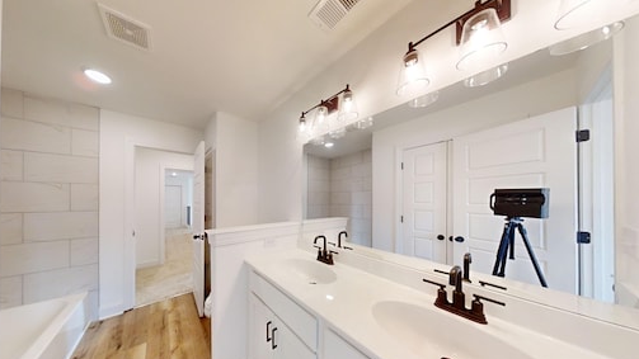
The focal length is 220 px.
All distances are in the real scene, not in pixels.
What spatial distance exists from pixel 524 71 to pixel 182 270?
173 inches

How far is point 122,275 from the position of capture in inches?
83.4

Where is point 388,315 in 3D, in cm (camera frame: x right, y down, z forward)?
(27, 59, 98)

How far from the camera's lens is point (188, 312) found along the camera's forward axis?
7.13 feet

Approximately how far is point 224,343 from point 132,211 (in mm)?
1974

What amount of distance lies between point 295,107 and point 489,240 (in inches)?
67.5

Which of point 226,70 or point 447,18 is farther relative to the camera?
point 226,70

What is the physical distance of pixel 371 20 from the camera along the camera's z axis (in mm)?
1421

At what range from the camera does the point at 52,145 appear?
72.8 inches

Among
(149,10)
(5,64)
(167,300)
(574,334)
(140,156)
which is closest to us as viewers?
(574,334)

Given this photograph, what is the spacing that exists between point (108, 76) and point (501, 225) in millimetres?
2730

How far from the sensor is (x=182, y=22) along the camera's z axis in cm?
125

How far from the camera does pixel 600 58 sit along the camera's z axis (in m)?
0.87

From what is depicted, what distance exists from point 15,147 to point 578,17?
3714 mm

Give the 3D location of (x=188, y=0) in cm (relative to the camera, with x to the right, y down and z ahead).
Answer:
(-70, -91, 113)

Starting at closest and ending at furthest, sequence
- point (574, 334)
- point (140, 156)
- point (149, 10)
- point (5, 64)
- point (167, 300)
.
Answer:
point (574, 334)
point (149, 10)
point (5, 64)
point (167, 300)
point (140, 156)

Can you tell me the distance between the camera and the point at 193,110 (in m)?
2.33

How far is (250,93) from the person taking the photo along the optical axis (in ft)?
6.78

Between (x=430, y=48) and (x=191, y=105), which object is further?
(x=191, y=105)

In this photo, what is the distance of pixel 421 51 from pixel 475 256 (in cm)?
99

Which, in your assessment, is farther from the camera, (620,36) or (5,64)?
(5,64)

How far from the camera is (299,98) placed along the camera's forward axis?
82.2 inches

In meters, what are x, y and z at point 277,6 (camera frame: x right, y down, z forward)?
(-0.26, -0.90, 1.25)
